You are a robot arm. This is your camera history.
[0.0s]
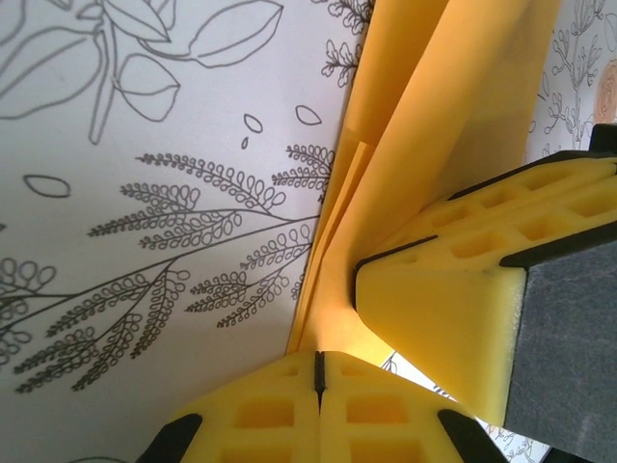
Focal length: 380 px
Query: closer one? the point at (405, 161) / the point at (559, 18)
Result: point at (405, 161)
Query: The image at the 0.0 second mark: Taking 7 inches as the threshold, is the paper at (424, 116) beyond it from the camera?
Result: No
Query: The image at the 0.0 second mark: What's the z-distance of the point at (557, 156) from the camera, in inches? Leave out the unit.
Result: 3.9
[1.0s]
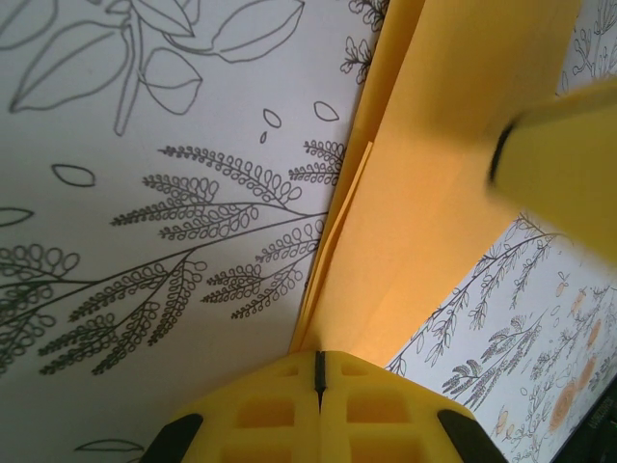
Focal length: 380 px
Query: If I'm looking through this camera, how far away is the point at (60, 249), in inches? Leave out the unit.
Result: 2.2
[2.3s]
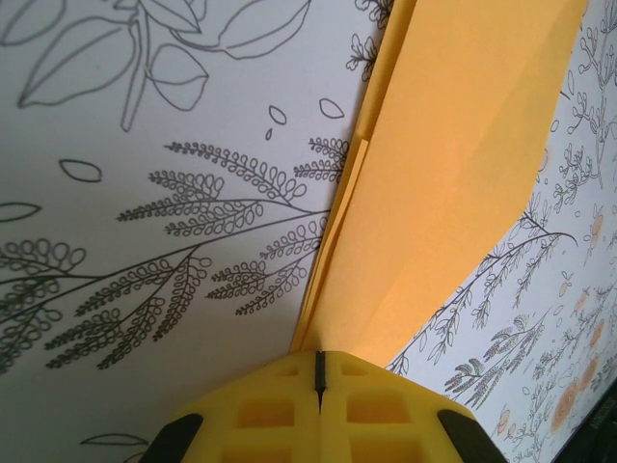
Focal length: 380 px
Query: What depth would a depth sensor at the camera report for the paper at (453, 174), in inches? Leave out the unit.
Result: 4.3
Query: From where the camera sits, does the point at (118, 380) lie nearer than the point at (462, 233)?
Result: Yes
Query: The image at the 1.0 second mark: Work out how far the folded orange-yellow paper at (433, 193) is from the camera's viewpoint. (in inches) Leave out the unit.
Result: 4.2
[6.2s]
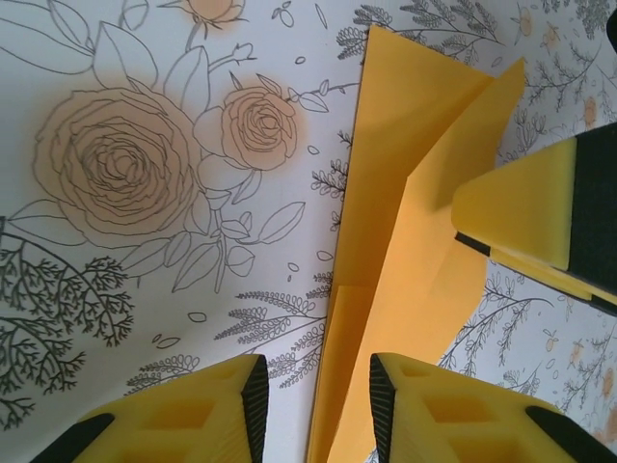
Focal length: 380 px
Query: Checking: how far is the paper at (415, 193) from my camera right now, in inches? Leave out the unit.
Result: 5.2
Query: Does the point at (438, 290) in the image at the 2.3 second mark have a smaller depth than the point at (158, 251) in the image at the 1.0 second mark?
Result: No
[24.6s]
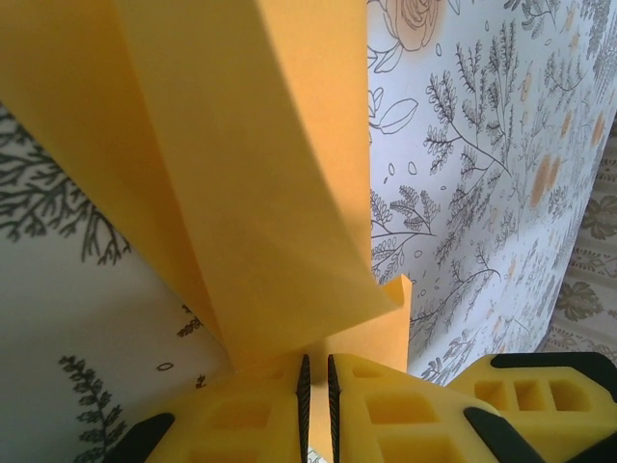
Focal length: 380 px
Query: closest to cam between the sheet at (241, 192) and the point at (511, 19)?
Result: sheet at (241, 192)
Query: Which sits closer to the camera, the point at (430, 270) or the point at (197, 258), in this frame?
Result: point at (197, 258)
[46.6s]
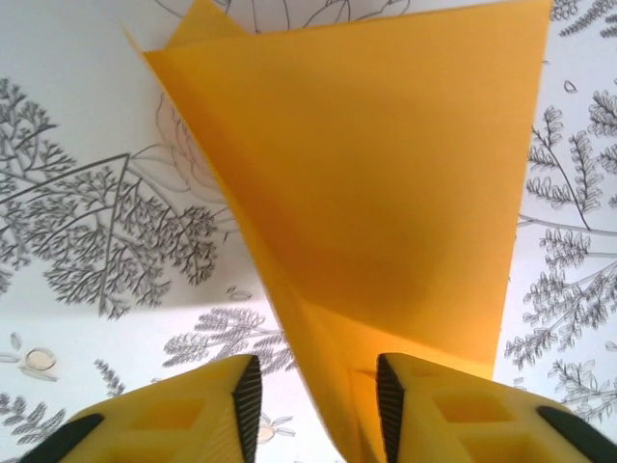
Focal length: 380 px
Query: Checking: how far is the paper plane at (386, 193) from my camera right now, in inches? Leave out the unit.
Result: 4.2
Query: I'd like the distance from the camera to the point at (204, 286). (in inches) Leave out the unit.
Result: 4.3
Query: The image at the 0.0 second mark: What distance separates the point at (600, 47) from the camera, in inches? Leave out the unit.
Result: 6.8
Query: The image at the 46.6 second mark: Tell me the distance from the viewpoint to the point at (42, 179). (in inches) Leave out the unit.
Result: 3.7
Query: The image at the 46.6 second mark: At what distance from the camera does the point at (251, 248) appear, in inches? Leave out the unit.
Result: 4.2
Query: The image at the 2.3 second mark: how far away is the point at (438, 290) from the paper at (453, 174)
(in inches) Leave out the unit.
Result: 1.5
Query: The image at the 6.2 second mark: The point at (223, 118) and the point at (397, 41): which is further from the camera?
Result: point at (397, 41)
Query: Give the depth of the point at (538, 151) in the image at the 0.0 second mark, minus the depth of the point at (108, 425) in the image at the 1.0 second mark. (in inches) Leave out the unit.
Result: 3.5
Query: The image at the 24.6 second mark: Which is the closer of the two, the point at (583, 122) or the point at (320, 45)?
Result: point at (320, 45)
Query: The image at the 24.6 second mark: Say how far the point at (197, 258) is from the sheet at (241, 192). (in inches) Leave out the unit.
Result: 0.6
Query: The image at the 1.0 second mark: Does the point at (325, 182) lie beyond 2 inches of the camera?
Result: Yes
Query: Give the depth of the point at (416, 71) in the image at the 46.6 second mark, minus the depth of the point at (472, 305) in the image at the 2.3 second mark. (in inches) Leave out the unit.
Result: -1.6
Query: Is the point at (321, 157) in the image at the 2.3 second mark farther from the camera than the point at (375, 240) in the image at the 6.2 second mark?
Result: No
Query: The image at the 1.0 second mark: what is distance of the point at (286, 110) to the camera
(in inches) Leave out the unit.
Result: 2.9
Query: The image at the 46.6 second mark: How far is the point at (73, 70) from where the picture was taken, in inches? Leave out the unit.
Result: 3.5
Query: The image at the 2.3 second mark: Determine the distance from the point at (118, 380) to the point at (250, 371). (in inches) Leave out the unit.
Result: 1.1
